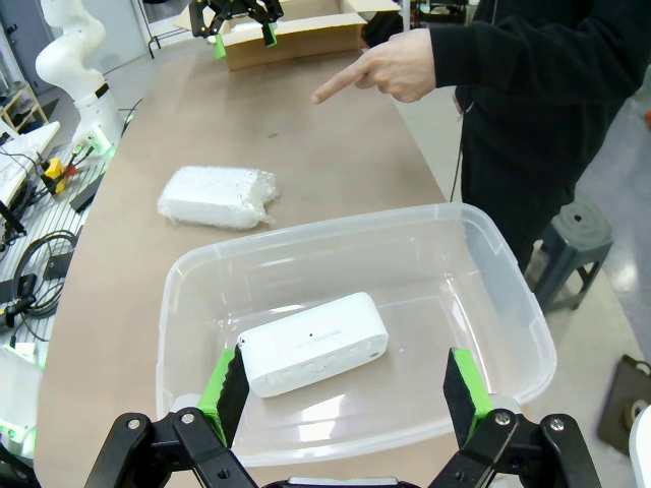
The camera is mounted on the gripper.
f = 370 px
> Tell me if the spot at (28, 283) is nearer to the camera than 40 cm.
no
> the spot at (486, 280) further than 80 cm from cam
no
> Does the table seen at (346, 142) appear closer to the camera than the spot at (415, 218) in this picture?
no
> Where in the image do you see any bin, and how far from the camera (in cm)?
(346, 379), 36.3 cm
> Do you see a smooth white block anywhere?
yes
